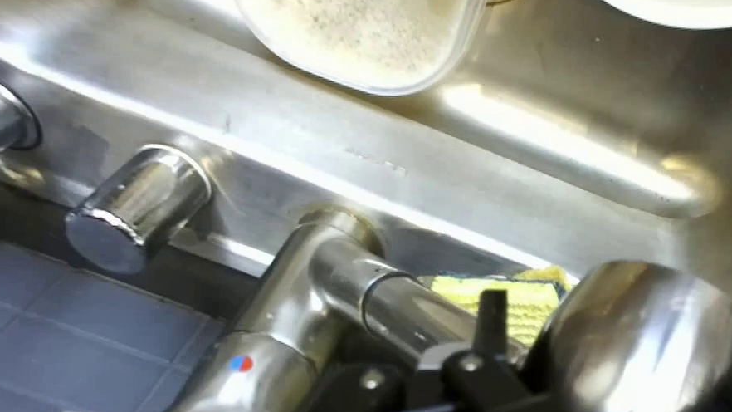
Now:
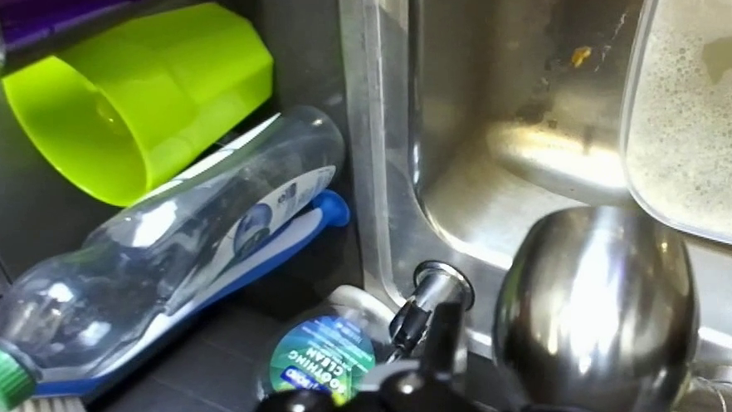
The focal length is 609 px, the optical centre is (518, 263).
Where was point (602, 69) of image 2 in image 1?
out of view
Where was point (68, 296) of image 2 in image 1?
out of view
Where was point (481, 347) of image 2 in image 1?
[69, 196]
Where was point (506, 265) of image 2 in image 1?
[69, 84]
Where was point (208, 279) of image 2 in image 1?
out of view
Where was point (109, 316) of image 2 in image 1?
out of view
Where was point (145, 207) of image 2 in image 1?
out of view
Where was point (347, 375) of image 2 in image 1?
out of view
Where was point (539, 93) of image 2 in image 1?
out of view
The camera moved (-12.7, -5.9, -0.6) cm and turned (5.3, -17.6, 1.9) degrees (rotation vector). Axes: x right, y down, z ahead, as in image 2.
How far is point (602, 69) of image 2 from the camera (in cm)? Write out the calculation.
In image 1: out of view, so can't triangulate
Depth ≈ 44.0 cm
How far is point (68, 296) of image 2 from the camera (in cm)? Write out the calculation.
In image 1: out of view, so can't triangulate
Depth ≈ 27.4 cm
